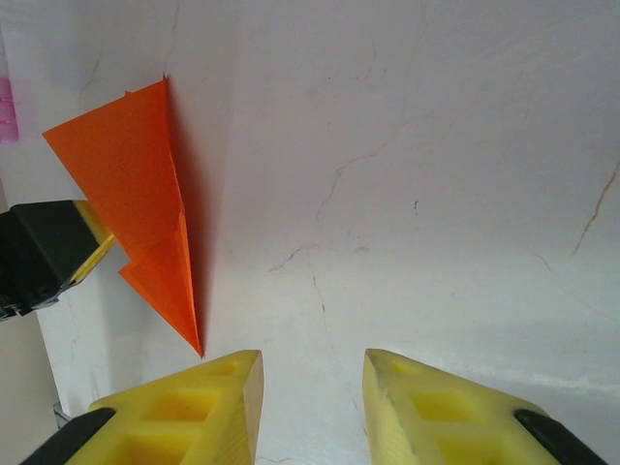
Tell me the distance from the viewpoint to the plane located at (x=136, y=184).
~26.4 centimeters.
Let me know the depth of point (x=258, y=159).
~22.4 centimeters.
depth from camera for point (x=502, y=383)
~15.5 centimeters.
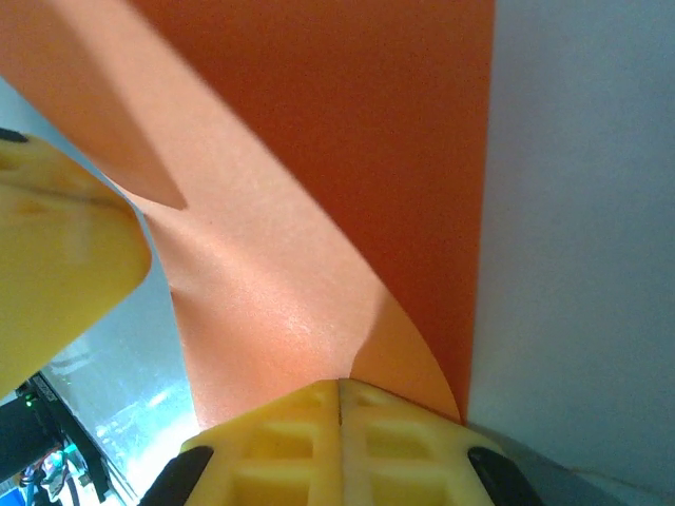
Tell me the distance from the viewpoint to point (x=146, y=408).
~20.1 centimeters.
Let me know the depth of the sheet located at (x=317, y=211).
~7.6 centimeters.
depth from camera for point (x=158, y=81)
~8.7 centimeters.
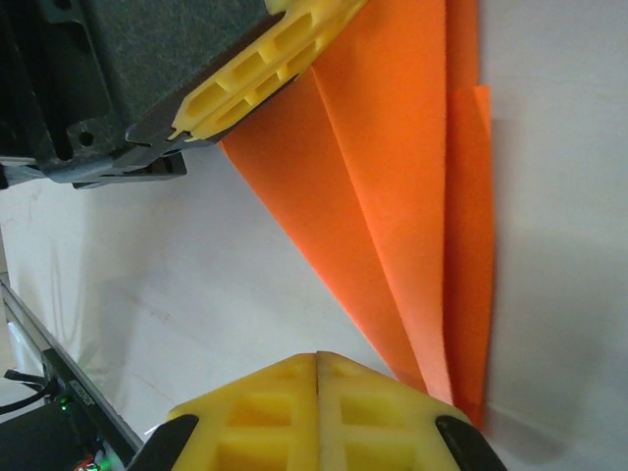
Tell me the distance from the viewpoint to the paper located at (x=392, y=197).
~9.8 centimeters.
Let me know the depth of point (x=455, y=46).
~8.4 centimeters.
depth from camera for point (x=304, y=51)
~9.7 centimeters.
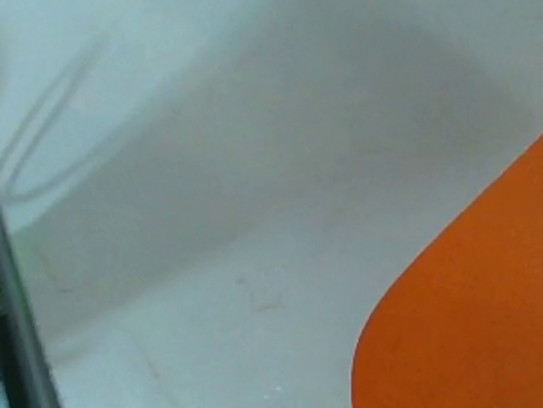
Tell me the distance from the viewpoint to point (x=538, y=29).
~17.7 centimeters.
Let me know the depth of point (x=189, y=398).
~24.0 centimeters.
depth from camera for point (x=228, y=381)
~22.8 centimeters.
